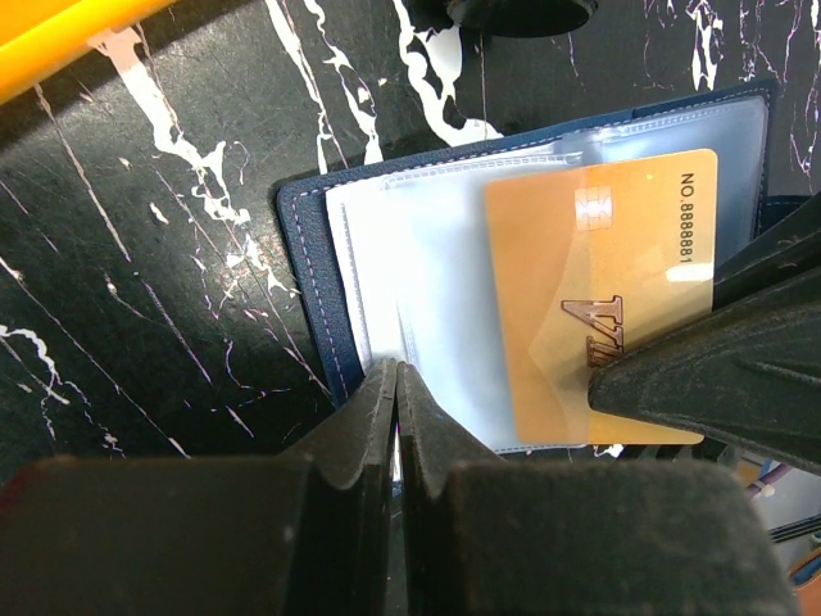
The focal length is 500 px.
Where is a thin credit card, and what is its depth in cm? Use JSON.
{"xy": [603, 249], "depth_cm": 12.5}
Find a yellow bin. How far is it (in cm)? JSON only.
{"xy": [44, 32], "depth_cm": 6.6}
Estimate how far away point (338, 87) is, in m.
0.128
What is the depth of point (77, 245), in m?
0.104
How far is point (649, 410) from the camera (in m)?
0.129
